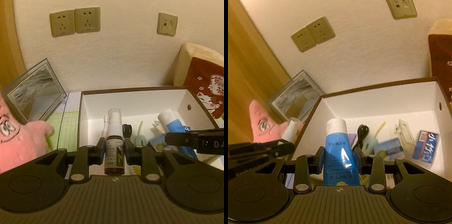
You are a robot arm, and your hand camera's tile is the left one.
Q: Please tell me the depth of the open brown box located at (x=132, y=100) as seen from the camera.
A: 38.1 cm.
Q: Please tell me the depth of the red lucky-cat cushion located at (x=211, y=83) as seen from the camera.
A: 33.3 cm.
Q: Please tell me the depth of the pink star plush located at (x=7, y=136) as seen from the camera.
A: 19.4 cm.
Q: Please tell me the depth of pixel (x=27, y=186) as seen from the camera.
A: 4.6 cm.
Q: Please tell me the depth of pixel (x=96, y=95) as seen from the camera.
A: 35.3 cm.
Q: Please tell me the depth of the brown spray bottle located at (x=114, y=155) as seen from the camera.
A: 12.3 cm.
